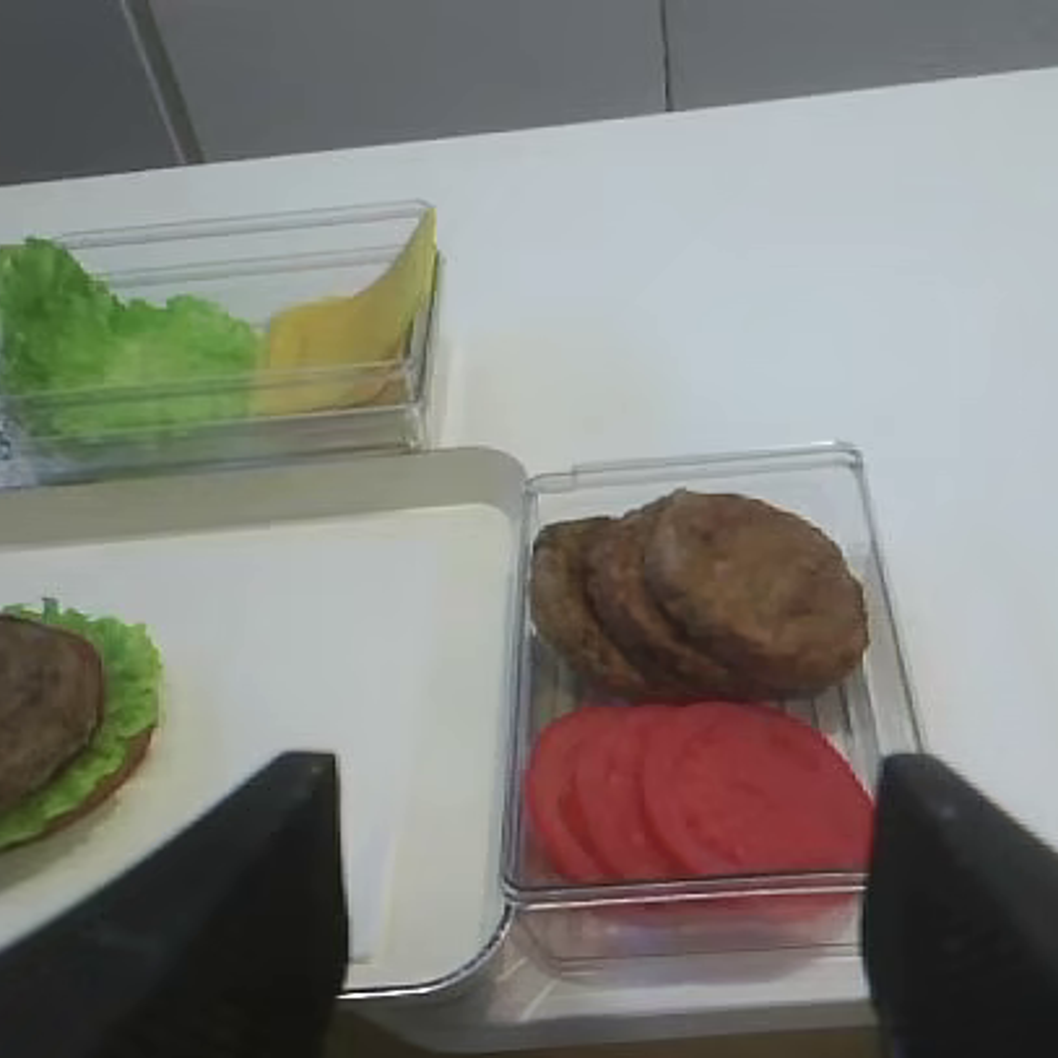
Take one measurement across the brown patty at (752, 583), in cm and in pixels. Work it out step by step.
Actual size ~ 8.7 cm
Edges: (652, 524), (862, 649)
Size in pixels = sqrt((862 - 652)**2 + (649 - 524)**2) = 244 px
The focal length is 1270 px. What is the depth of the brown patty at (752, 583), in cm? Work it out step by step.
Depth = focal length * actual size / size in pixels = 1270 * 8.7 / 244 = 45.3 cm
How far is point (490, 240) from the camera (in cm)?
72.6
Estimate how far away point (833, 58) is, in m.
1.067
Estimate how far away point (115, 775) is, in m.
0.462
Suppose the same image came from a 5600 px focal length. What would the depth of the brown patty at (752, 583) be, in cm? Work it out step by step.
Depth = focal length * actual size / size in pixels = 5600 * 8.7 / 244 = 199.7 cm
